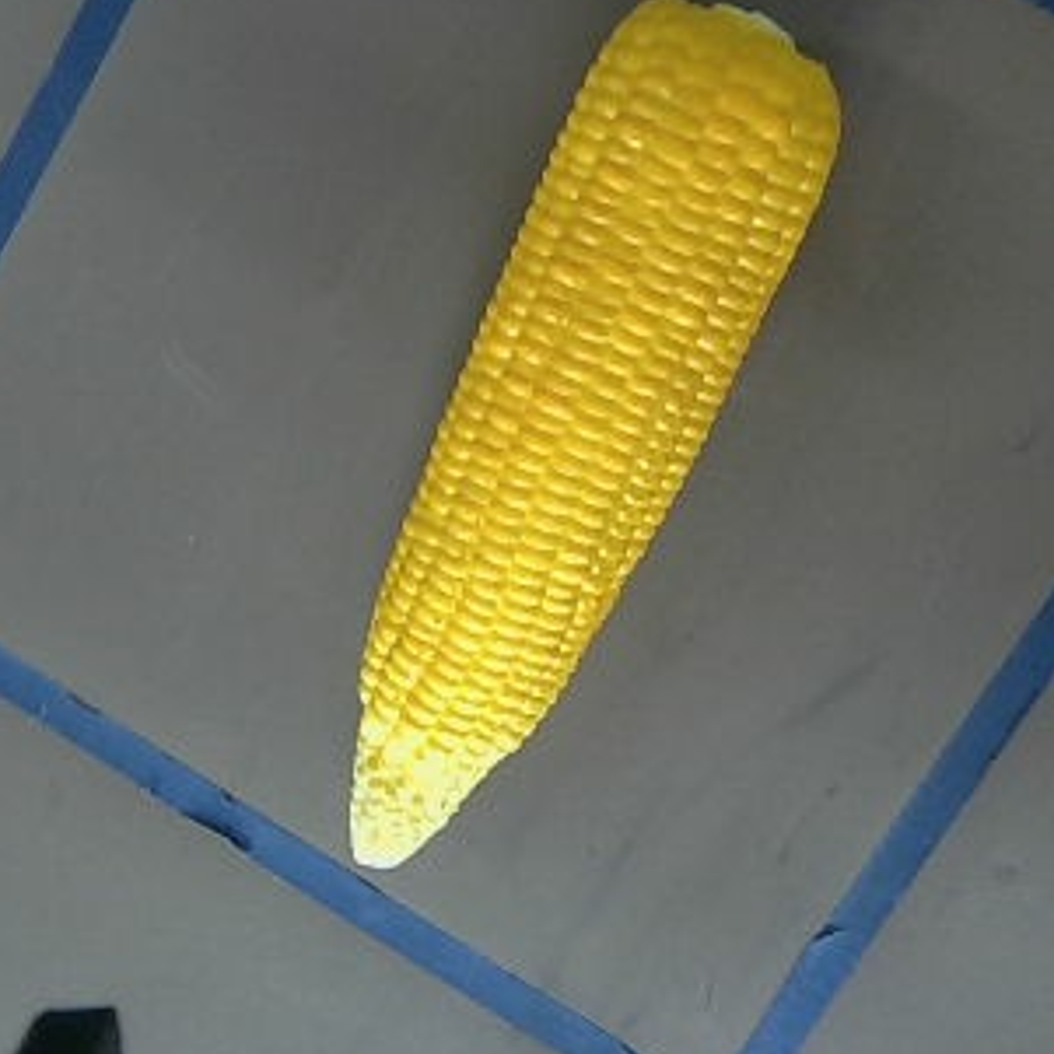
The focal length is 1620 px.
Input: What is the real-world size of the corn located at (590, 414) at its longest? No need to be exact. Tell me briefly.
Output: The object referred to as the corn located at (590, 414) is roughly 18 cm long.
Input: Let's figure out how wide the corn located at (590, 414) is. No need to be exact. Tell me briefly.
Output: The span of the corn located at (590, 414) from edge to edge is 5 cm.
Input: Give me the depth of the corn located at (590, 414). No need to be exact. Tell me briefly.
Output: The corn located at (590, 414) sits 30 cm from the camera.
